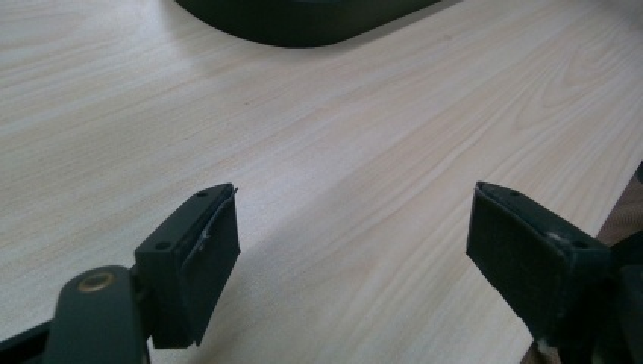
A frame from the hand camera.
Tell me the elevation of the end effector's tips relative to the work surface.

1.3 in.

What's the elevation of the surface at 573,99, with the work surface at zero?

0.0 in.

